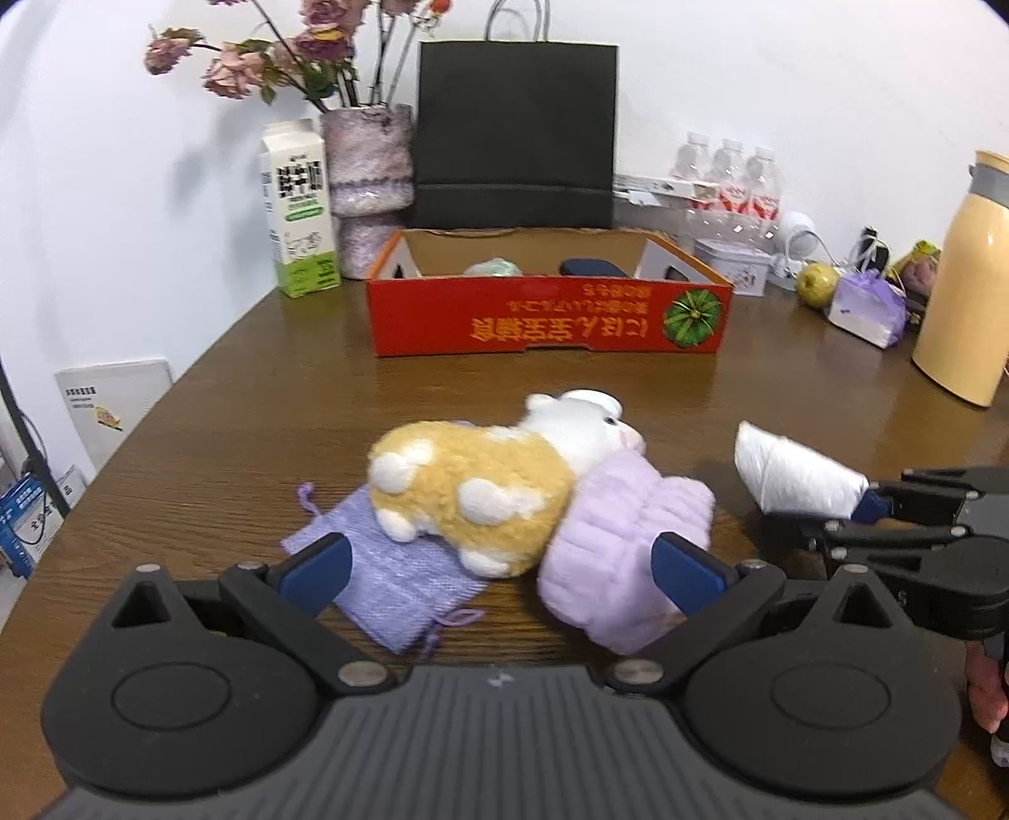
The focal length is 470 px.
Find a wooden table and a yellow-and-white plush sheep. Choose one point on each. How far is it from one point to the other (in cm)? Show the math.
Wooden table: pixel (251, 429), depth ~ 31.3 cm
Yellow-and-white plush sheep: pixel (497, 474), depth ~ 18.5 cm
Offset in the image plane ~ 18.3 cm
Depth offset = 31.3 - 18.5 = 12.8 cm
Total distance = sqrt(offset in the image plane**2 + depth offset**2) = sqrt(18.3**2 + 12.8**2) = 22.3 cm
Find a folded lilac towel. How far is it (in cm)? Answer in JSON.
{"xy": [624, 556], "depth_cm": 15.8}
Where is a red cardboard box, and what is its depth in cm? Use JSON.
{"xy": [548, 318], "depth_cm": 39.4}
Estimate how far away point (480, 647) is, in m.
0.18
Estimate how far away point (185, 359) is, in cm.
78.4
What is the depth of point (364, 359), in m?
0.41
